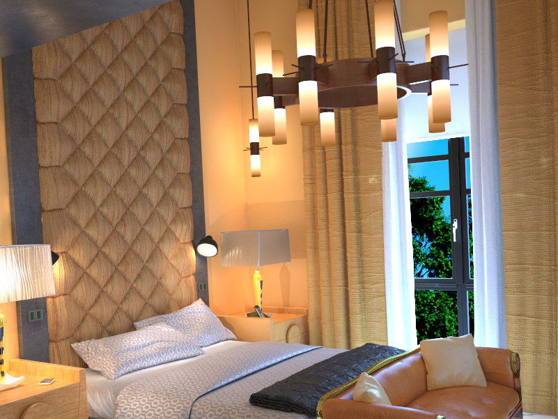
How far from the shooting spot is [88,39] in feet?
14.6

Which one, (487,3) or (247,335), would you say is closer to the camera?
(487,3)

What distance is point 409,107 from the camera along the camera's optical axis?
5.42 m

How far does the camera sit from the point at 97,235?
4.40m

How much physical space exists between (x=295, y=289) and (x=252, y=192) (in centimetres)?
104

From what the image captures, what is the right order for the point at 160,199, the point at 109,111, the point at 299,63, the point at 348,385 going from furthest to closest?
the point at 160,199 → the point at 109,111 → the point at 348,385 → the point at 299,63

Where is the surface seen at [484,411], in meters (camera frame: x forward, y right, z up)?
(3.43, 1.14, -1.13)

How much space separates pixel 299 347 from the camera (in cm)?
445

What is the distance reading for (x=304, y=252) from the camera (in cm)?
575

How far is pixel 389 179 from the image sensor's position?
16.8 ft

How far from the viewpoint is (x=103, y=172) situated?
177 inches

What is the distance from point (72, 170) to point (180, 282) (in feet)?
4.56

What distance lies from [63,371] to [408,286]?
2.83m

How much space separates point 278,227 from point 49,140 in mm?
2448

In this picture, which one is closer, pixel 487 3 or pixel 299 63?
pixel 299 63

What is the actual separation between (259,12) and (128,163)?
7.28ft

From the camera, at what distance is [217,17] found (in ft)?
19.3

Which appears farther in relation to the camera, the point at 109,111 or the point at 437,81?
the point at 109,111

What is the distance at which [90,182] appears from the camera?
4.39m

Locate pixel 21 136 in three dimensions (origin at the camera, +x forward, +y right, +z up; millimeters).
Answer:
(3974, -1668, 475)

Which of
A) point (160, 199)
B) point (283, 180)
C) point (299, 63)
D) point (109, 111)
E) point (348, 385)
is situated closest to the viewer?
point (299, 63)

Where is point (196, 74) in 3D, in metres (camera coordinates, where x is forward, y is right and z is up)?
(5.49, -0.73, 1.19)

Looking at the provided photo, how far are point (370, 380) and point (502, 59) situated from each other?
8.96 ft
